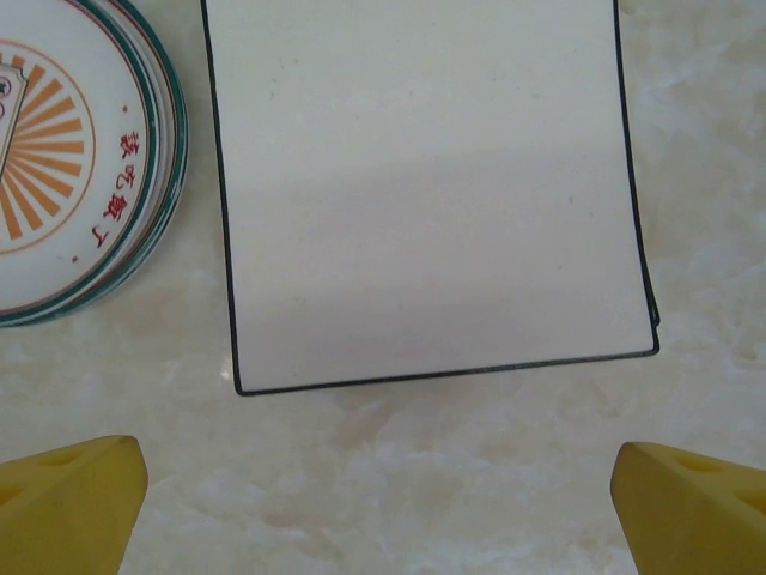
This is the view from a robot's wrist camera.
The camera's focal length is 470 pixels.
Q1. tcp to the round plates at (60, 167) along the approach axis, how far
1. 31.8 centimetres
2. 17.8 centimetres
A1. 2. 17.8 centimetres

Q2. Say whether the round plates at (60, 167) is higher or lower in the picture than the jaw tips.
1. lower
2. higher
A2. 2. higher

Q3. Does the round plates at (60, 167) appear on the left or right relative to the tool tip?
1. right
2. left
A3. 2. left

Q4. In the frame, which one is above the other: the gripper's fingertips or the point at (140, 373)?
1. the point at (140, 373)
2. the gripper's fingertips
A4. 1. the point at (140, 373)

